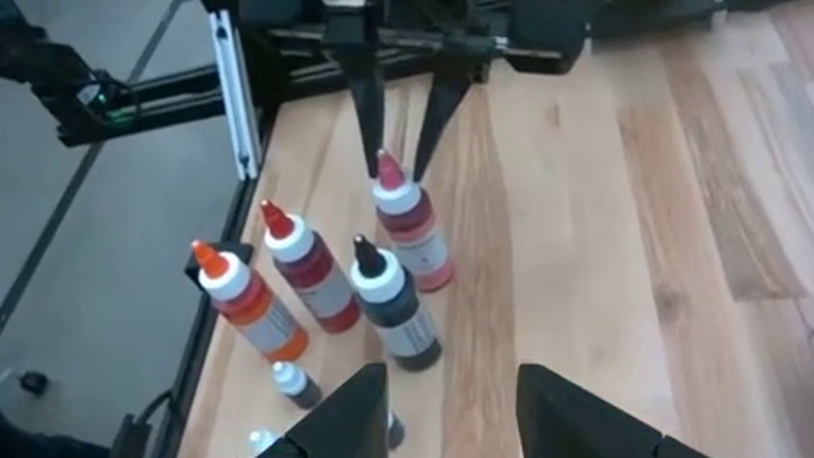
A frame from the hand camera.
- What's the minimum gripper opening that fits around the orange bottle seen at x=245, y=299?
A) 0.033 meters
B) 0.056 meters
- A
- Does the red squeeze bottle seen at x=308, y=267 measure less than 0.05 meters from side to side?
A) Yes
B) No
- A
- Estimate depth: the red squeeze bottle seen at x=308, y=267.
A) 0.358 meters
B) 0.774 meters
C) 0.526 meters
- A
